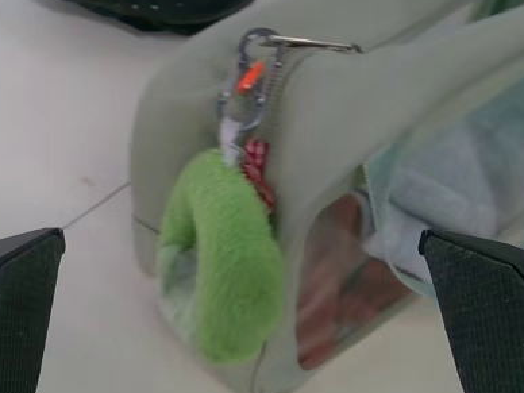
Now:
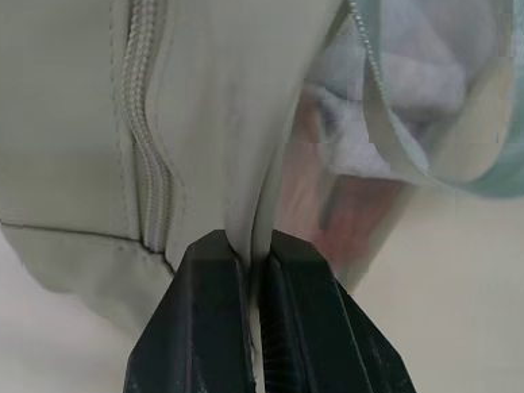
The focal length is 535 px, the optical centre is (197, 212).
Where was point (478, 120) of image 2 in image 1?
hidden
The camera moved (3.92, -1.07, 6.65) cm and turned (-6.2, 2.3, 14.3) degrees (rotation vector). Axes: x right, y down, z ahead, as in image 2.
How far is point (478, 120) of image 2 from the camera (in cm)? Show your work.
Same point in image 1: hidden, so can't triangulate
Estimated depth ≈ 22.2 cm
